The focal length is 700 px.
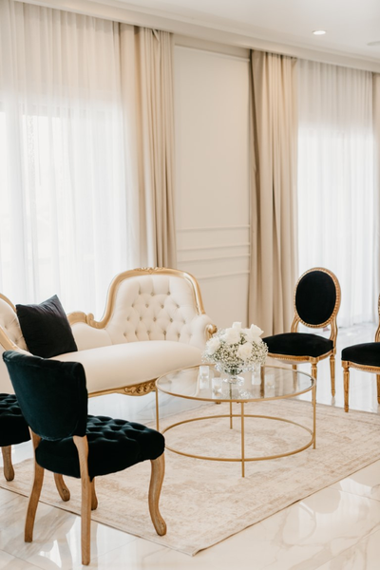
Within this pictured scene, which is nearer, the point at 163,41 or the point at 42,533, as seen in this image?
the point at 42,533

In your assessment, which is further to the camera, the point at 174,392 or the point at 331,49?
the point at 331,49

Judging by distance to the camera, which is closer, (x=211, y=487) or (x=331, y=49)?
(x=211, y=487)

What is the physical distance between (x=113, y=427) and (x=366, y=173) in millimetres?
6562

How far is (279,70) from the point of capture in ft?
24.0

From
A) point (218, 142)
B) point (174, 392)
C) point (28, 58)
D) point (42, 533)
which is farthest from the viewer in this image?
point (218, 142)

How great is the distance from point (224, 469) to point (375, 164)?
238 inches

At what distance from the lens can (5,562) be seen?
299cm

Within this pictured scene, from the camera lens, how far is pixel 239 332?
4156 mm

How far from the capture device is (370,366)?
4875 millimetres

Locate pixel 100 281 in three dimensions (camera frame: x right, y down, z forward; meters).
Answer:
(-0.77, -0.03, 5.98)

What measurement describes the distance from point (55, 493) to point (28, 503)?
19.7 inches

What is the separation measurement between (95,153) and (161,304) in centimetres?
140

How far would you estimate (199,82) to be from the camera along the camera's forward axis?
6766 mm

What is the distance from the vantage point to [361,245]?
29.4 ft

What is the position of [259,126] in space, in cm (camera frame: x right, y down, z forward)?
(72, -164, 721)

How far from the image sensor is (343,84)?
8359mm

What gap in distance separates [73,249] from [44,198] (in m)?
0.49

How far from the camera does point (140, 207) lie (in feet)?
20.3

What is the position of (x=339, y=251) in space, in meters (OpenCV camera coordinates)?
(1.86, -0.42, 8.63)

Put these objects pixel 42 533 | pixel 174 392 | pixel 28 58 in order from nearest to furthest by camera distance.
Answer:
pixel 42 533, pixel 174 392, pixel 28 58

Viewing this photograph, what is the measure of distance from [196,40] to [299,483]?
178 inches

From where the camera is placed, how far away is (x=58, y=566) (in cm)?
294
